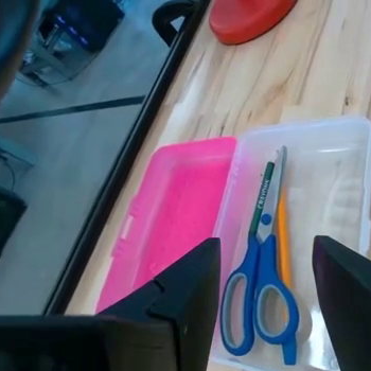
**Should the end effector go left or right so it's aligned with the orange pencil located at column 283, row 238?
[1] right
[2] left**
[1] right

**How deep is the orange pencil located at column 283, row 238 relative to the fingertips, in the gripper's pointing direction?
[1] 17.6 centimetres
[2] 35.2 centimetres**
[1] 17.6 centimetres

